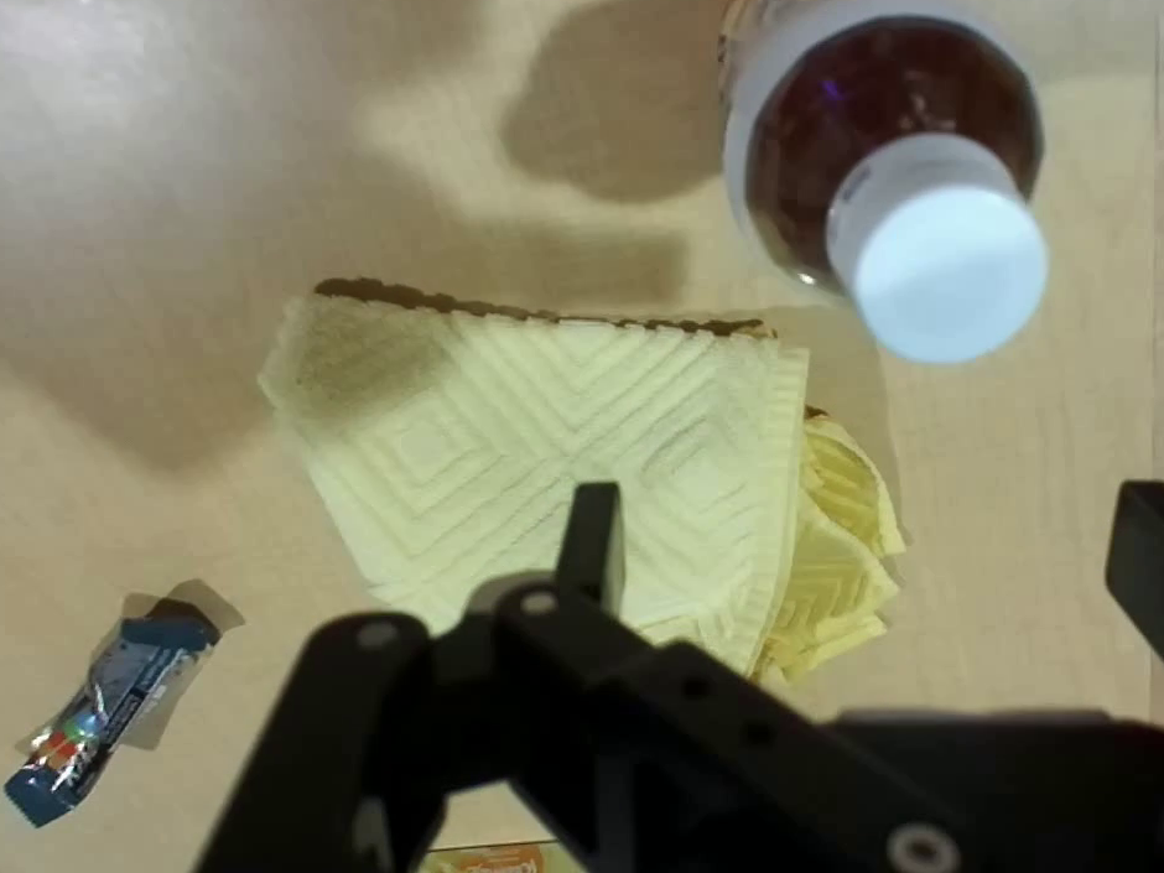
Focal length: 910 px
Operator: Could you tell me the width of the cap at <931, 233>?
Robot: About 1.1 in
